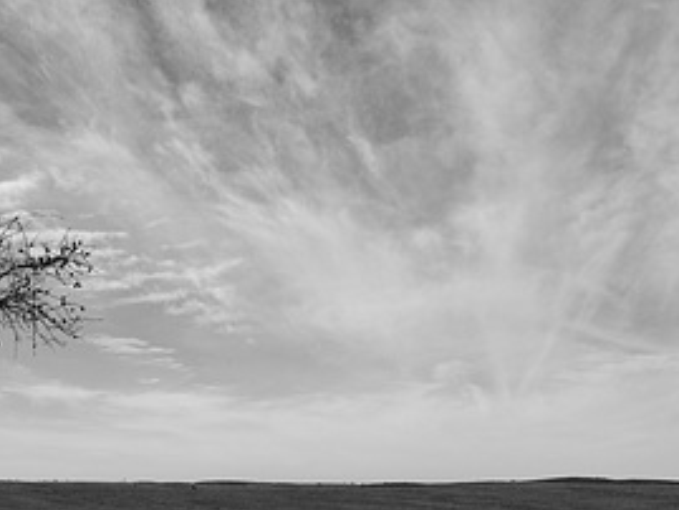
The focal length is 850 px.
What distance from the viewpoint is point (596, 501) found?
72.2 metres

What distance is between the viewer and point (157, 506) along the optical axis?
4641 centimetres

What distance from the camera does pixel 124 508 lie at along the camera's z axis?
141 feet

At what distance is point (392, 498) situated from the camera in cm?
6696

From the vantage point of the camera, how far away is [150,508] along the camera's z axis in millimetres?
44395

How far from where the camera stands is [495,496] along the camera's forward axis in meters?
74.4

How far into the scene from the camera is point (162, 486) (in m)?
66.5

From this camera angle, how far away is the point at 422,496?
2851 inches
